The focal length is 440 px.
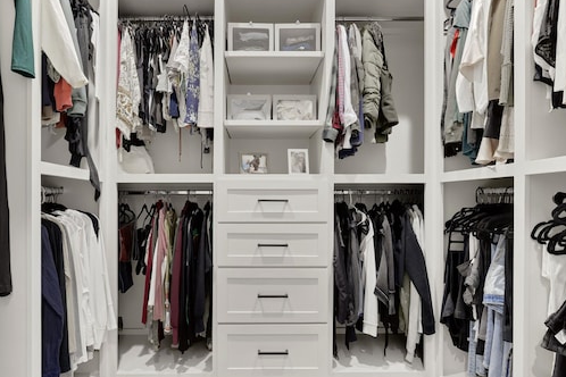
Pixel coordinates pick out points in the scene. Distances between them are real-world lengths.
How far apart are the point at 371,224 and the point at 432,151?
52cm

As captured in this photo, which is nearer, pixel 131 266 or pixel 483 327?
pixel 483 327

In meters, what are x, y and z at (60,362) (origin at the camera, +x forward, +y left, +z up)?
(1.75, 0.93, -0.73)

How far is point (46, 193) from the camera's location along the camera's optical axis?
211 centimetres

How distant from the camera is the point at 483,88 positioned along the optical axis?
1.94m

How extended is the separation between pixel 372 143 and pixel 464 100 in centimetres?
93

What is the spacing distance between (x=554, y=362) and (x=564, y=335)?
21 cm

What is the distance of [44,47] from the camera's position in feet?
5.55

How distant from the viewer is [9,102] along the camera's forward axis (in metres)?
1.54

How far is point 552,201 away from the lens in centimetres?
166

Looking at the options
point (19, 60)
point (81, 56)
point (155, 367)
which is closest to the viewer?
point (19, 60)

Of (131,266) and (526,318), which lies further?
(131,266)

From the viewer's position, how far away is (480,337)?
2.04 meters

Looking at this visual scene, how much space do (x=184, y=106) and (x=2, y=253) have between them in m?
1.28

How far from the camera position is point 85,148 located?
2067mm

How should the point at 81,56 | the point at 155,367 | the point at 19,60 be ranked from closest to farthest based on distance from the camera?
the point at 19,60
the point at 81,56
the point at 155,367

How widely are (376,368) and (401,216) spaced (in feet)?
2.82

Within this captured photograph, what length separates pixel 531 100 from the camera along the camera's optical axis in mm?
1678

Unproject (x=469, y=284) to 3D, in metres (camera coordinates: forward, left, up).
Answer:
(2.06, -0.87, -0.45)

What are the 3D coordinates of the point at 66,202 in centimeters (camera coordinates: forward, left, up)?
(230, 116, -8)

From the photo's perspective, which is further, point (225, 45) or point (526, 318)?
point (225, 45)

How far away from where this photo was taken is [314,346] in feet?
7.50

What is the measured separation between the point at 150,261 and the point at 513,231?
5.87ft
